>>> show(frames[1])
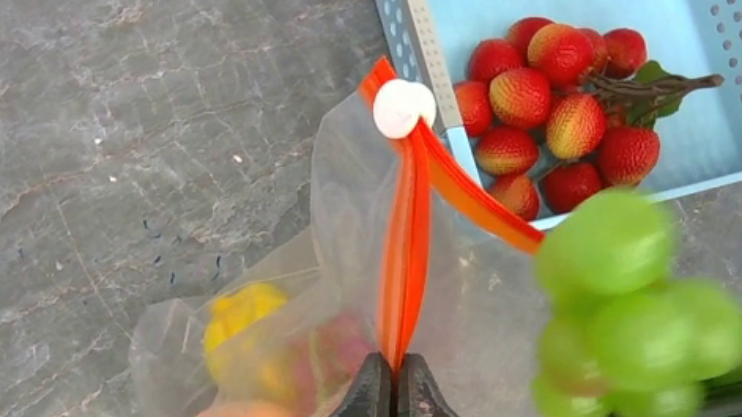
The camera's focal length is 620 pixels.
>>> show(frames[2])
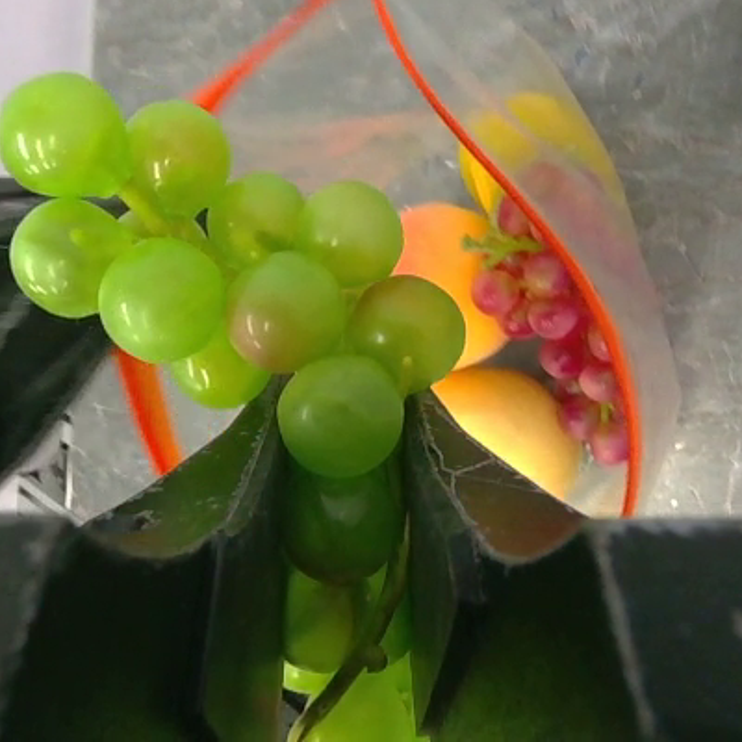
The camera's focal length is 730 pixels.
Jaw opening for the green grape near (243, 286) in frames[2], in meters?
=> 0.019 m
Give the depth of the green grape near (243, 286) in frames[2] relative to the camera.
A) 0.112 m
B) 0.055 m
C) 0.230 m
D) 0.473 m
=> A) 0.112 m
